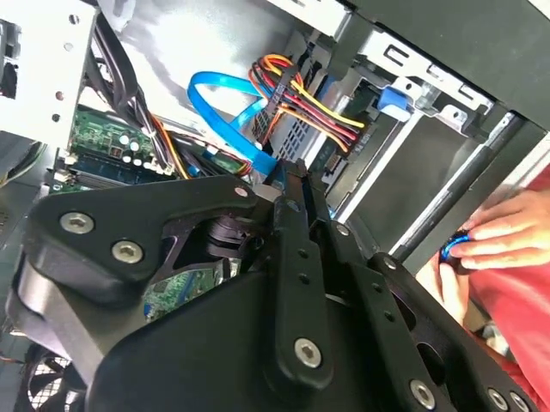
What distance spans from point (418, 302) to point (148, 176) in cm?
26.7

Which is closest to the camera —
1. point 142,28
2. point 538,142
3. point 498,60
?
point 498,60

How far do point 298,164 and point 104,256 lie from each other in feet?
0.362

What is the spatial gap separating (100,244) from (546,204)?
1.758ft

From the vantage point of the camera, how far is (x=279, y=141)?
0.795ft

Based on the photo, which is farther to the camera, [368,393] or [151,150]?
[151,150]

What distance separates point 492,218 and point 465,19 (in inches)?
14.46

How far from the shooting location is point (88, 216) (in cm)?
7.3

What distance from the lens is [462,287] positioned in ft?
1.580

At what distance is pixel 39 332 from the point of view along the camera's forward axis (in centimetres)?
7.5

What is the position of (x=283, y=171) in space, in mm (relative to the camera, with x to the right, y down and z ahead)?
(4, -14, 148)

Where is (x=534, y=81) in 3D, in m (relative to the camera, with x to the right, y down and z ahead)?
(0.126, -0.059, 0.162)

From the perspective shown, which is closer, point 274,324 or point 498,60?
point 274,324

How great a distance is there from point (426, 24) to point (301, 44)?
0.140 metres

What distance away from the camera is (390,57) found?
14.7 centimetres

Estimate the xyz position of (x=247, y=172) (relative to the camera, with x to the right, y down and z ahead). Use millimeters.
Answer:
(-21, -27, 280)

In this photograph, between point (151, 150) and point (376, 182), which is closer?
point (376, 182)

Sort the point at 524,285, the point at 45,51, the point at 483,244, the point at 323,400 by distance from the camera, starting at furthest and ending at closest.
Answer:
the point at 524,285
the point at 483,244
the point at 45,51
the point at 323,400

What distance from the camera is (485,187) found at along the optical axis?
19.5 cm

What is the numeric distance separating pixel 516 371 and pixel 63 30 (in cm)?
86.6

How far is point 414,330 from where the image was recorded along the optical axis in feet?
0.333

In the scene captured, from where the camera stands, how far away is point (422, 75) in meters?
0.154

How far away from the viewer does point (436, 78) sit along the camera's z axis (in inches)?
6.17
